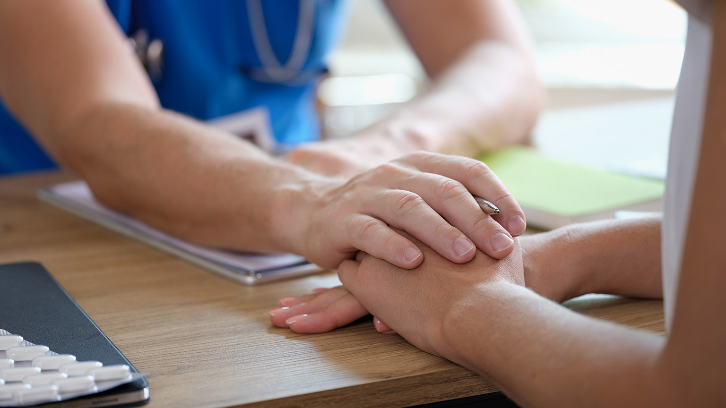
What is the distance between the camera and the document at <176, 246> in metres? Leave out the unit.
0.989
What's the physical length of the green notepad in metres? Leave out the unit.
0.181
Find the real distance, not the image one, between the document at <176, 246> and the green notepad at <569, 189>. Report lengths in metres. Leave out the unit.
0.382
